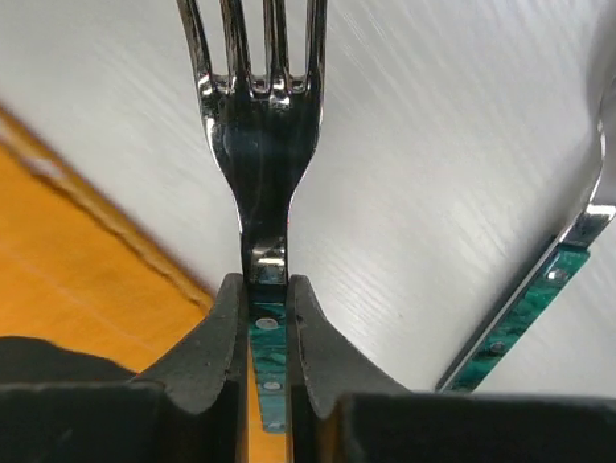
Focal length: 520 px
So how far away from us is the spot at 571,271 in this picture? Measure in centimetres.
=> 18.3 centimetres
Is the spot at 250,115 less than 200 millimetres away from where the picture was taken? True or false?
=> true
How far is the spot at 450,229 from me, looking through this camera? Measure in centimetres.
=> 18.6 centimetres
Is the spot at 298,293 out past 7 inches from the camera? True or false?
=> false
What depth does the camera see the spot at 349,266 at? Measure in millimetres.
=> 201 millimetres
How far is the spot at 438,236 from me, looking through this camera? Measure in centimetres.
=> 18.8 centimetres
